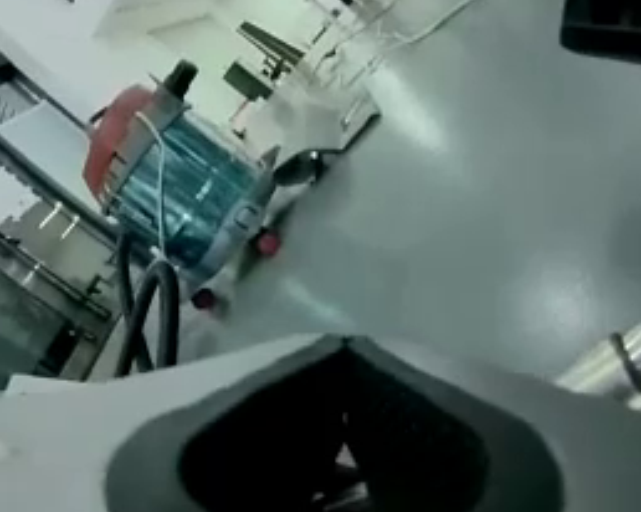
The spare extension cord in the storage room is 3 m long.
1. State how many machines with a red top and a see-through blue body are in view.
There is one such machine.
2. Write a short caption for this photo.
A gripper's view of a red-topped machine with a clear blue body standing on a shiny grey floor.
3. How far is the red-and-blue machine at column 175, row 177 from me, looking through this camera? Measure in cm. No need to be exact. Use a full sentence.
The camera sees the red-and-blue machine at column 175, row 177 at a depth of 71 centimeters.
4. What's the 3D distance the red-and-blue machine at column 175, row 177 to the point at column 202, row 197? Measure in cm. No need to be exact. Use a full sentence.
The estimated distance from the point at column 202, row 197 to the red-and-blue machine at column 175, row 177 is 7 centimeters.
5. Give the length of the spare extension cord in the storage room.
3 m
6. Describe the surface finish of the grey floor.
Smooth, with shiny reflections
